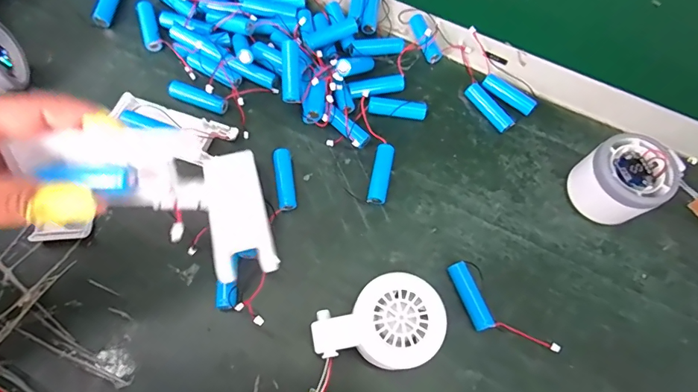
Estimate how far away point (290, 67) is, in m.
0.347
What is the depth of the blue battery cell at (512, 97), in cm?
38.5
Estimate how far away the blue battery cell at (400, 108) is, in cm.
37.2
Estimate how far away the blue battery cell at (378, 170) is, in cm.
35.0
